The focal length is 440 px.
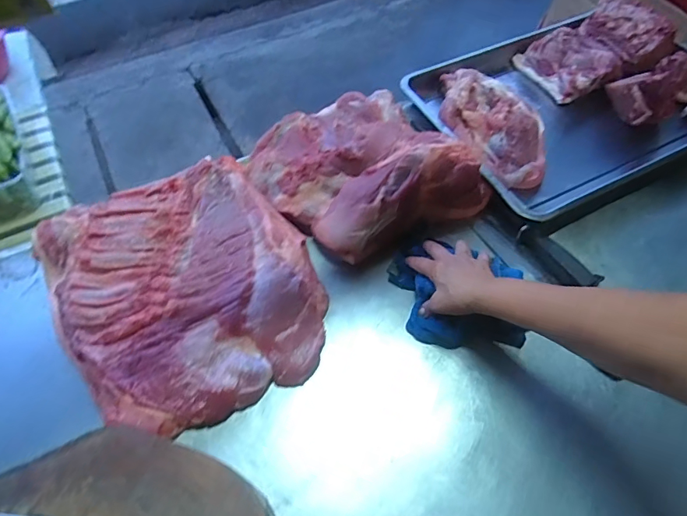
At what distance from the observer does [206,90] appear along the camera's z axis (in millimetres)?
2015

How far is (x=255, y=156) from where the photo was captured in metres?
0.698

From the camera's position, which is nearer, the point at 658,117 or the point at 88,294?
the point at 88,294

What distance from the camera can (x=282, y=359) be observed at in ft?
1.856

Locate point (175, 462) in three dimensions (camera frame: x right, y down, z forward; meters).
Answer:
(-0.168, 0.204, 0.438)

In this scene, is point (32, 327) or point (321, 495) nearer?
point (321, 495)

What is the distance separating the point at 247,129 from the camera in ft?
6.123

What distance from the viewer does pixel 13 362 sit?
1.927 ft

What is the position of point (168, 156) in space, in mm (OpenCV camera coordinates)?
(-694, -403, 1741)

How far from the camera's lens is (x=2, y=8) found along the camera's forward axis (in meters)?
0.280

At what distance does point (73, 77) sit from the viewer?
2.130 meters

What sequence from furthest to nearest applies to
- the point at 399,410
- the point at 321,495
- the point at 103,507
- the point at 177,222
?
the point at 177,222, the point at 399,410, the point at 321,495, the point at 103,507

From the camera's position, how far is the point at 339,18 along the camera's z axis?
2322 millimetres

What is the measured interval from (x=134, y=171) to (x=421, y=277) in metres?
1.629

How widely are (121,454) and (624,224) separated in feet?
2.489

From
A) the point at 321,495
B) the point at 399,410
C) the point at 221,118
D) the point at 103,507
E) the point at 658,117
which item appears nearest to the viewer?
the point at 103,507

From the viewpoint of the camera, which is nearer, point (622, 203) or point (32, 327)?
point (32, 327)

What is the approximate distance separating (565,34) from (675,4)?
2.877 ft

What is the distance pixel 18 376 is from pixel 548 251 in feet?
2.471

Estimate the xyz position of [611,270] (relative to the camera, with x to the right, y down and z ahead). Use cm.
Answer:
(40.8, 1.8, 66.9)

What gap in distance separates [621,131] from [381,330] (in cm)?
60.3

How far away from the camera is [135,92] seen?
2088mm

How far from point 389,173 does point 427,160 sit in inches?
2.32
